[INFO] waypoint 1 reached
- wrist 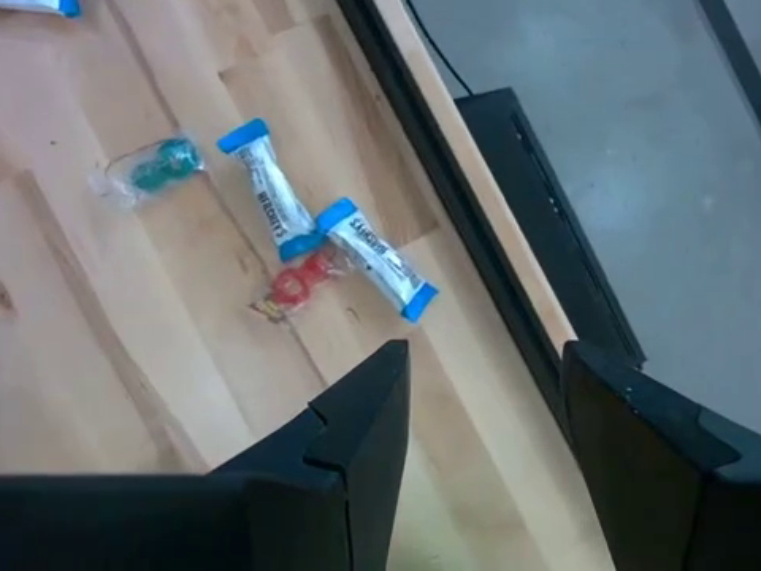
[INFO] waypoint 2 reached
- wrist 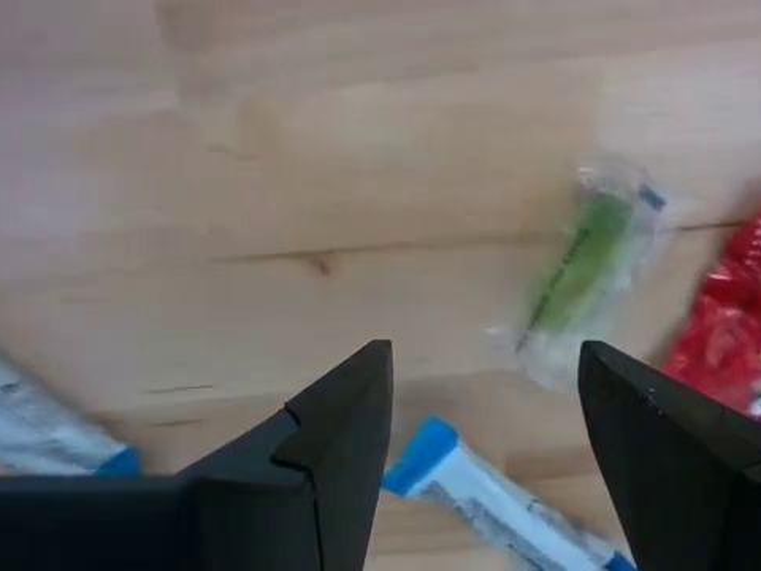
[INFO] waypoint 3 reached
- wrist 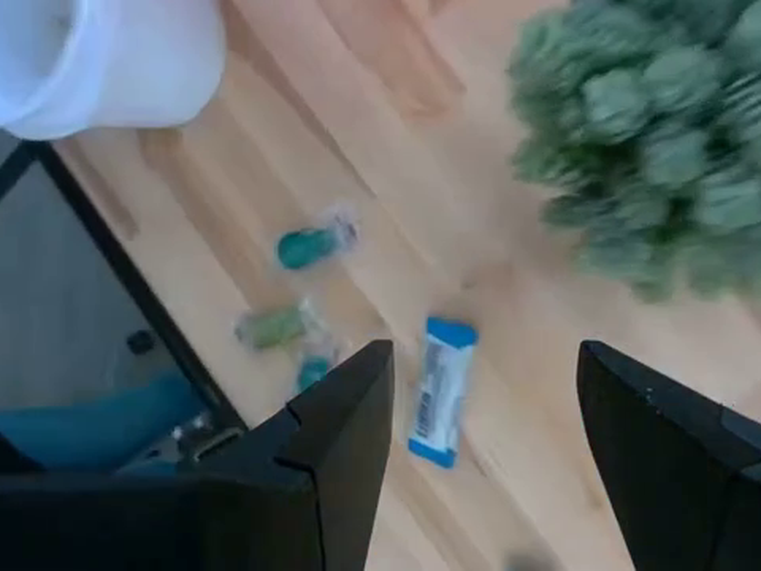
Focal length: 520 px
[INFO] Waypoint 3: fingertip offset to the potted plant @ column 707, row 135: Right by 67 mm / up by 43 mm / forward by 66 mm
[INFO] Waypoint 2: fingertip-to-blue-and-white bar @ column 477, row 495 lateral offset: Left by 2 mm
